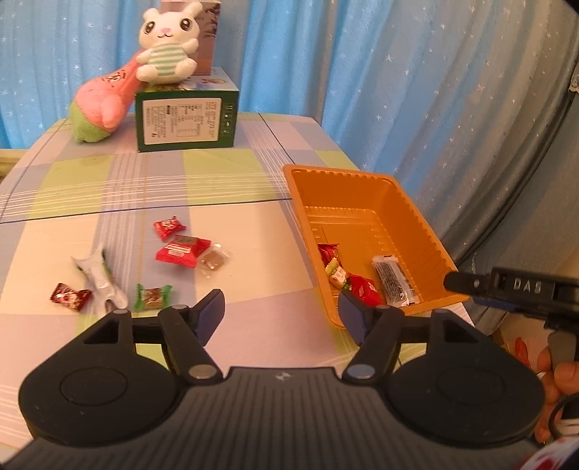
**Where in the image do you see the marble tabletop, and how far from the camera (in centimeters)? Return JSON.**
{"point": null, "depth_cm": null}

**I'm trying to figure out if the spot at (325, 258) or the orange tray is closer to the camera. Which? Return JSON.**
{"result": "spot at (325, 258)"}

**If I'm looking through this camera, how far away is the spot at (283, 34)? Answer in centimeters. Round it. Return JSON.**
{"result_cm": 67}

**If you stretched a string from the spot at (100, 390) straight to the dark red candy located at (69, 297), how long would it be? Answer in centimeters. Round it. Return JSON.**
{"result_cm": 27}

